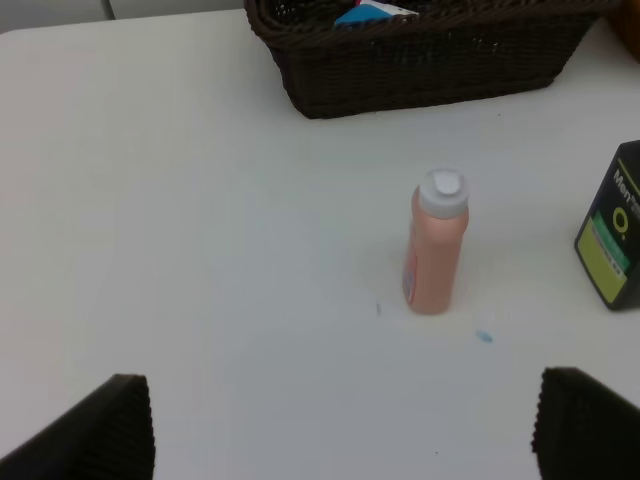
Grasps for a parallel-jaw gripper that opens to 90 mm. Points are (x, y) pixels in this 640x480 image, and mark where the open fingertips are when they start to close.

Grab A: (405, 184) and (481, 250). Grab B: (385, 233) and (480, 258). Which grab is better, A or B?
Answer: A

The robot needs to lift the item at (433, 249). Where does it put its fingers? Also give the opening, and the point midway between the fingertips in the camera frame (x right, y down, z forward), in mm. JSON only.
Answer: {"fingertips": [[391, 211], [484, 229]], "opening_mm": 56, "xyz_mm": [67, -14, 363]}

